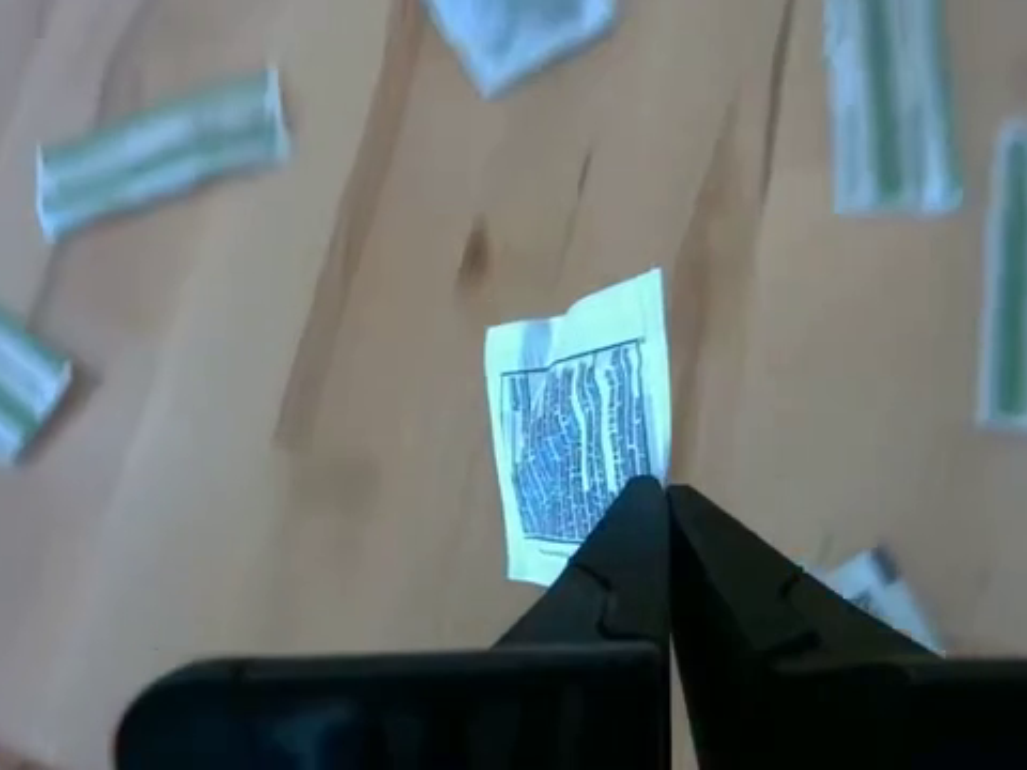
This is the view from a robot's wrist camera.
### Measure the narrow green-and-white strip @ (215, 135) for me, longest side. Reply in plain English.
The estimated length of the narrow green-and-white strip @ (215, 135) is 0.089 m.

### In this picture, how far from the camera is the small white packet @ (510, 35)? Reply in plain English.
By my estimate, the small white packet @ (510, 35) is 0.227 m from the camera.

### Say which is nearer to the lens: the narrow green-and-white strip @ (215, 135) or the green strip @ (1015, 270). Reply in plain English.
Of the green strip @ (1015, 270) and the narrow green-and-white strip @ (215, 135), the one nearer the lens is the green strip.

